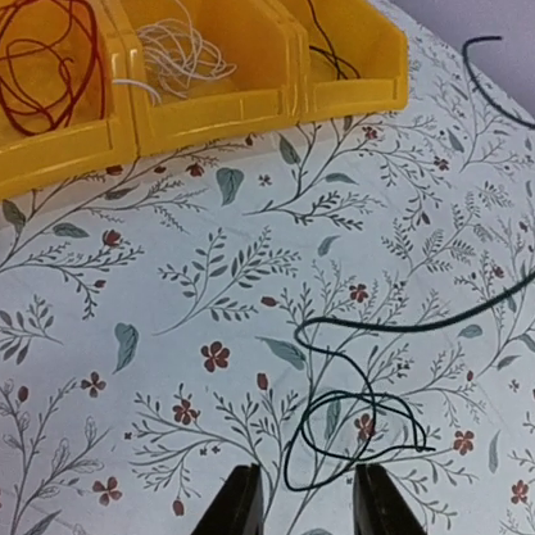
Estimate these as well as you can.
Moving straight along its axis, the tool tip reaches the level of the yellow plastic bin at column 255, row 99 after 0.238 metres.
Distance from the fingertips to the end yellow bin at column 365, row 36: 0.381 metres.
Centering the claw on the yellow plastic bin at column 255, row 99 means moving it 0.036 metres to the left and 0.065 metres up.
